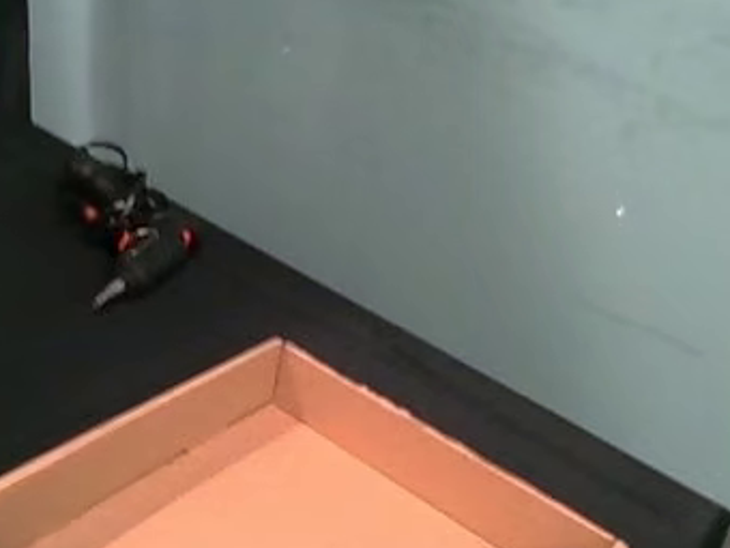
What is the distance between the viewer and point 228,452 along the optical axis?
0.422 metres

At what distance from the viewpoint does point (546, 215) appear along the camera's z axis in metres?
0.795

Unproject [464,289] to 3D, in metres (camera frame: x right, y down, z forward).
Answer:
(0.100, 0.016, 0.870)

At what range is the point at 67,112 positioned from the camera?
1150mm

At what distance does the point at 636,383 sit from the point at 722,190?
0.194 metres

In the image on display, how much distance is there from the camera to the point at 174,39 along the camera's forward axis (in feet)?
3.375

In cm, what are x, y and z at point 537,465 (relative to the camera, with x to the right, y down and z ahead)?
(9.6, 10.7, 47.5)

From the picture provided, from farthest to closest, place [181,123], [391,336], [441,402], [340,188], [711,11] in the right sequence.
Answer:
[181,123]
[340,188]
[711,11]
[391,336]
[441,402]

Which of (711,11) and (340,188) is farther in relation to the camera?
(340,188)

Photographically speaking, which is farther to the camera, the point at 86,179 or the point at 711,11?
the point at 711,11

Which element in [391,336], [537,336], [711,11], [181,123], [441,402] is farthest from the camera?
[181,123]

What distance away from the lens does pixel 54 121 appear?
1140mm

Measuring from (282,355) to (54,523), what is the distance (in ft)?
0.488

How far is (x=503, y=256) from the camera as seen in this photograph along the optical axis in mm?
834

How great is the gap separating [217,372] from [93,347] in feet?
0.343

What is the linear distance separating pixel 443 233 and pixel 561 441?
15.62 inches

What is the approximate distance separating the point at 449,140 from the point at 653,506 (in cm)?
45.5

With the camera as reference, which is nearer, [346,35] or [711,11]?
[711,11]

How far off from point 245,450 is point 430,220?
1.593 feet

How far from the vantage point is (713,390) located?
74.6cm

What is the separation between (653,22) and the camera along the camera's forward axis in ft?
2.282

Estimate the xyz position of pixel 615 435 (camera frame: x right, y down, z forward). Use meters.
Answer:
(0.237, 0.153, 0.815)

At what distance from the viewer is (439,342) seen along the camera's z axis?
91.1 centimetres
